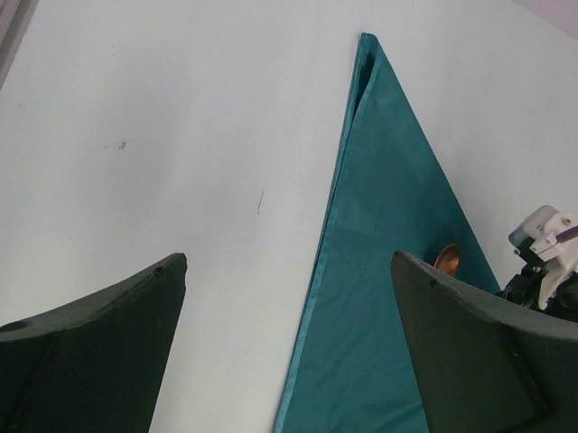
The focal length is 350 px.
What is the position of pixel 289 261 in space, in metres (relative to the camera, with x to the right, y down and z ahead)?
(-0.003, 0.050, 0.360)

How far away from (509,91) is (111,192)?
50.3 cm

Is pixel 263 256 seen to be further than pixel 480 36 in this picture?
No

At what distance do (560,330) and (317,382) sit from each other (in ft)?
1.077

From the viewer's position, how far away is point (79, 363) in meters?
0.075

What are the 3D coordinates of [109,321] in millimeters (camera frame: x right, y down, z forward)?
(-45, 27, 86)

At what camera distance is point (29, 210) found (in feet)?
0.965

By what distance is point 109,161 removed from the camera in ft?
1.037

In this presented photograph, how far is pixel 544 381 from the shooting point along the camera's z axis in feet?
0.198

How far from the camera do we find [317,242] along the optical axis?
14.59 inches

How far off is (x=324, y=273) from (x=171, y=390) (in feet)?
0.596

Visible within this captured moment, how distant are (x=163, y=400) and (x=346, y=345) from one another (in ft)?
0.605

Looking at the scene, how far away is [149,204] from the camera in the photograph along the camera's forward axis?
32.3 centimetres

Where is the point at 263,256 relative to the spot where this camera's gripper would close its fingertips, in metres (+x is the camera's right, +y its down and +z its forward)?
(-0.027, 0.026, 0.202)

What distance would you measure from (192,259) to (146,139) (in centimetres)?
11.9

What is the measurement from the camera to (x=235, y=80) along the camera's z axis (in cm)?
35.7

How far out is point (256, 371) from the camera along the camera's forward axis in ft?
1.115

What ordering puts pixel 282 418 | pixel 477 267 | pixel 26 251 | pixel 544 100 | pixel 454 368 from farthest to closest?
pixel 544 100 → pixel 477 267 → pixel 282 418 → pixel 26 251 → pixel 454 368

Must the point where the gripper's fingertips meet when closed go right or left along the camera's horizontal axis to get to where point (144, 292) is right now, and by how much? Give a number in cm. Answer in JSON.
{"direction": "left", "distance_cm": 4.3}

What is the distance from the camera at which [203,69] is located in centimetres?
34.8

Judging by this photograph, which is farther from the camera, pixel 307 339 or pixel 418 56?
pixel 418 56

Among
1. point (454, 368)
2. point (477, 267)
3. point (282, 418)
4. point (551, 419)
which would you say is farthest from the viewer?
point (477, 267)

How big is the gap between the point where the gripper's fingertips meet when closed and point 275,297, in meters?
0.214

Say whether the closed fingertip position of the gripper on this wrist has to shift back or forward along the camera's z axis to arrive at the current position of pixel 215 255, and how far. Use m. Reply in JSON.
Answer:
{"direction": "forward", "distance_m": 0.188}

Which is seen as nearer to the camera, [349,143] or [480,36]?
[349,143]

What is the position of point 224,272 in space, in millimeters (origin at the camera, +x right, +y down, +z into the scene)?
(-65, 58, 339)

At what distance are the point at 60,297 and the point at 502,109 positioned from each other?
1.799 ft
